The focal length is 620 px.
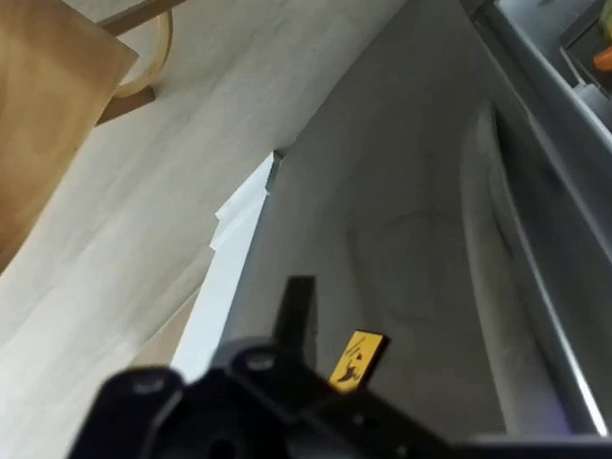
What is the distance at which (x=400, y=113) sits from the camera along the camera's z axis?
0.823m

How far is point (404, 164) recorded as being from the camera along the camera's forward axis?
2.257 feet

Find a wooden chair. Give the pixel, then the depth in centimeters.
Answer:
(11, 134), 85.7 centimeters

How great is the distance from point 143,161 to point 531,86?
1061mm

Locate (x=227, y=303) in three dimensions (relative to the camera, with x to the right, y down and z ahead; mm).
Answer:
(-132, 126, 1079)

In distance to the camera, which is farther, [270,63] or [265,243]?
[270,63]

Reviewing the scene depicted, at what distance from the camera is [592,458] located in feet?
0.290

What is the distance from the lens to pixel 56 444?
2.156 metres

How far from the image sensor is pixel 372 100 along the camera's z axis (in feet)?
3.339

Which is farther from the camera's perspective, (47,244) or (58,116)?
(47,244)

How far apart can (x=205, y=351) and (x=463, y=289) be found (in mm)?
681

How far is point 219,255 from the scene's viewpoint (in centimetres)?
145.9

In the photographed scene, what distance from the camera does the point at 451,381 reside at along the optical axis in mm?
366

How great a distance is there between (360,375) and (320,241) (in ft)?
1.199

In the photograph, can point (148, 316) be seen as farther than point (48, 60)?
Yes

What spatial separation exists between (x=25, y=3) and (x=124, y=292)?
45.51 inches

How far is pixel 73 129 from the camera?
2.764 ft

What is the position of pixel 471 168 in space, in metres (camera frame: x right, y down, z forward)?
(0.107, -0.040, 0.397)
